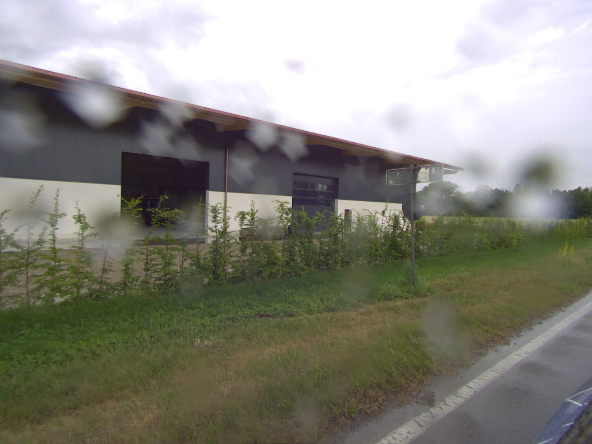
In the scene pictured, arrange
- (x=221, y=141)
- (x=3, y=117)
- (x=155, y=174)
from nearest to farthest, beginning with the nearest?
(x=3, y=117), (x=221, y=141), (x=155, y=174)

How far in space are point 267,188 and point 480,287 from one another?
871 inches

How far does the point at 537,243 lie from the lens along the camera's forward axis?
21985 millimetres

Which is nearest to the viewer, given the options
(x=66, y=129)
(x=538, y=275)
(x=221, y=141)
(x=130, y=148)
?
(x=538, y=275)

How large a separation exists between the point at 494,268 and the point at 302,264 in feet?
22.5

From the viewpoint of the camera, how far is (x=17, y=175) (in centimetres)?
1826

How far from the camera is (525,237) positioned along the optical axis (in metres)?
21.4

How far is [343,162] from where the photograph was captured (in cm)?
3564

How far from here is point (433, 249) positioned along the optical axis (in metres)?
14.3

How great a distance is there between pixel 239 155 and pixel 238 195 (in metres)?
2.92

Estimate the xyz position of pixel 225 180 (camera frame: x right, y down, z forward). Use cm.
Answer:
(-512, -291, 2653)

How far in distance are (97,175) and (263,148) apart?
12390mm

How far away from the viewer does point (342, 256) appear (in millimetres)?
10280

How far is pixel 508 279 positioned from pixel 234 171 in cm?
2112

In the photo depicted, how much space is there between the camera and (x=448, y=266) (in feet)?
40.6

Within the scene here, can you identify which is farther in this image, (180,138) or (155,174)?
(155,174)

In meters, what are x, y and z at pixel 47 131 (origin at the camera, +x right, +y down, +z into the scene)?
(-13.22, -4.63, 19.05)

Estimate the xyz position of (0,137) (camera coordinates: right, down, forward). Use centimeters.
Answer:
(-1471, -406, 1771)

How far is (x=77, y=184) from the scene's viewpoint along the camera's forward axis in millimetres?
20130

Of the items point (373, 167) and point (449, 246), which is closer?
point (449, 246)

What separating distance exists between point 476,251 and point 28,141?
22418mm

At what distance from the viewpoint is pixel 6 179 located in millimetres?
17972

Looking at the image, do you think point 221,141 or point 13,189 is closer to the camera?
point 13,189
